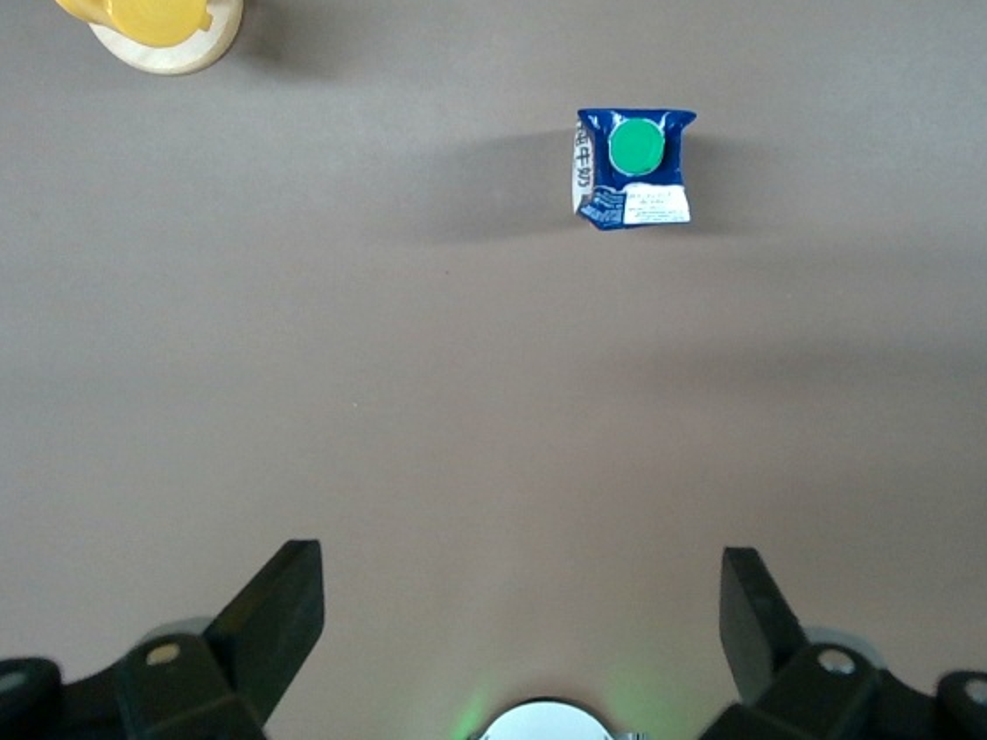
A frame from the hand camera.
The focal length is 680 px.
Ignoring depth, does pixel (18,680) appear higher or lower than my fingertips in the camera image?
lower
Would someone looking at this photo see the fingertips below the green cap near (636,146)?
yes
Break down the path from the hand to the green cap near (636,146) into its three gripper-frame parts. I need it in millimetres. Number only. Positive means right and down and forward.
[51, -146, 240]
